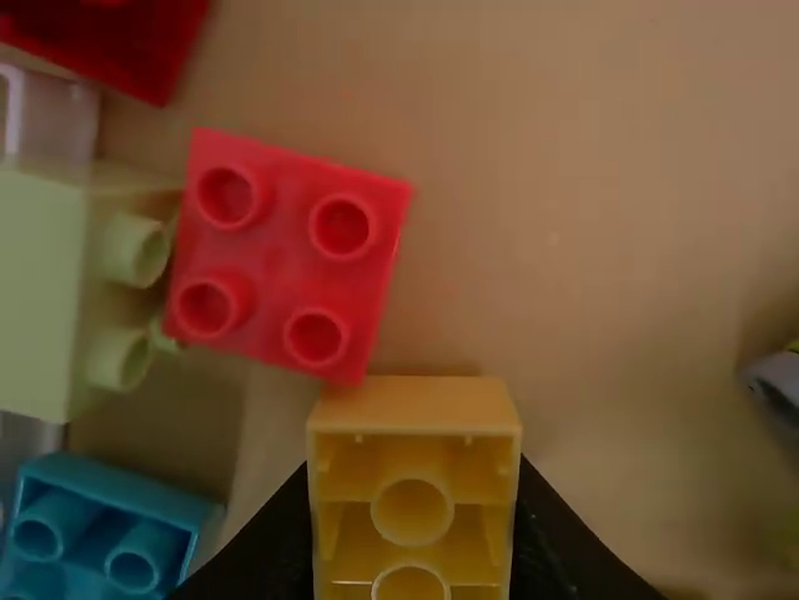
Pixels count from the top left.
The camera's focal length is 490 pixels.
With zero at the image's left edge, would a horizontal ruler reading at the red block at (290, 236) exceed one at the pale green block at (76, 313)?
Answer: Yes.
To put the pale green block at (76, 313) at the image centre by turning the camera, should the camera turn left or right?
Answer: Left.
